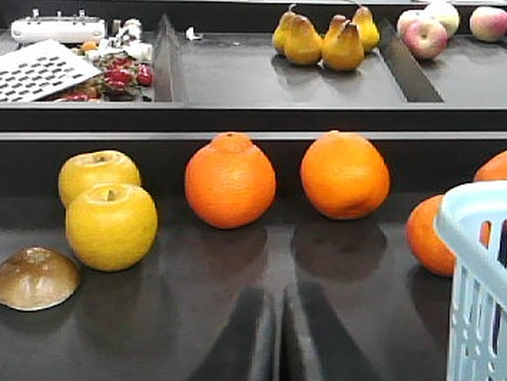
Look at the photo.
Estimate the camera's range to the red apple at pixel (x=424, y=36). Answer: 1323 millimetres
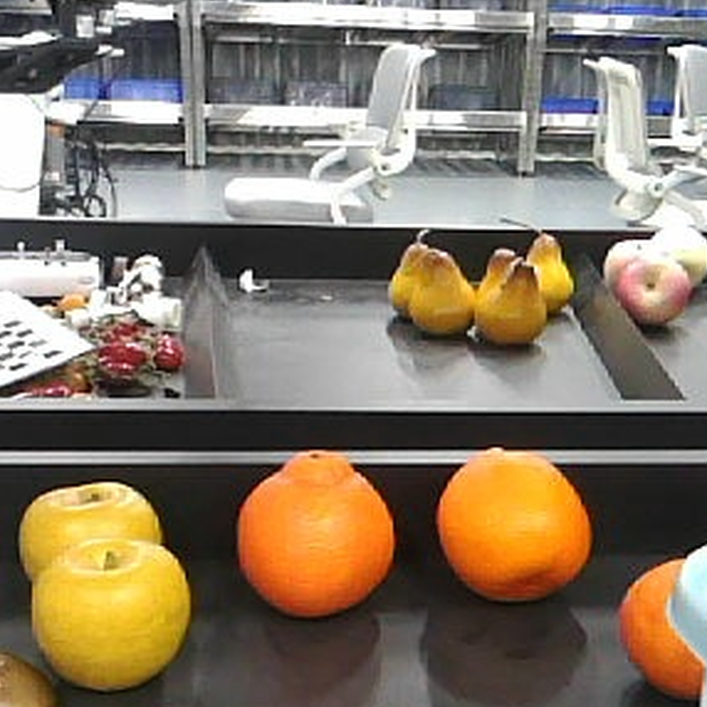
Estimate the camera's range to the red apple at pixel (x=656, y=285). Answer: 1321 millimetres
